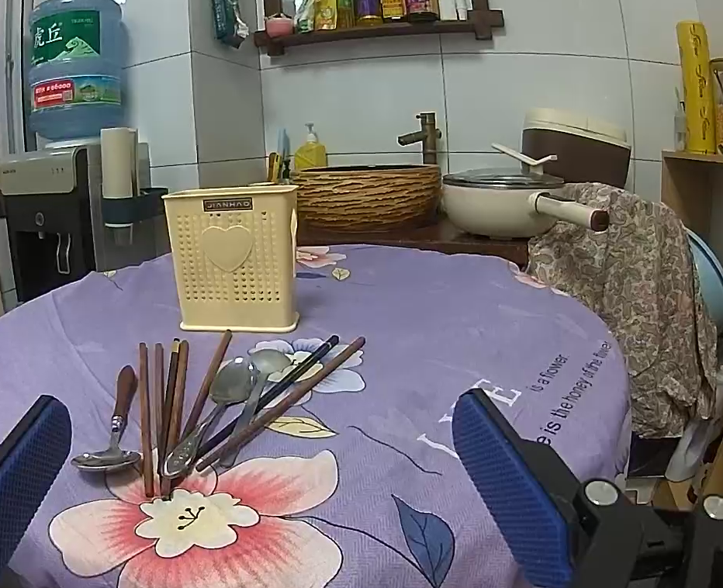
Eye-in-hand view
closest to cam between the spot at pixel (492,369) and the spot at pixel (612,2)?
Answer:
spot at pixel (492,369)
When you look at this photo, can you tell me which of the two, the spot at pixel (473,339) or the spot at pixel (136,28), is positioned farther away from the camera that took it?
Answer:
spot at pixel (136,28)
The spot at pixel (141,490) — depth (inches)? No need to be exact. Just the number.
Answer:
10
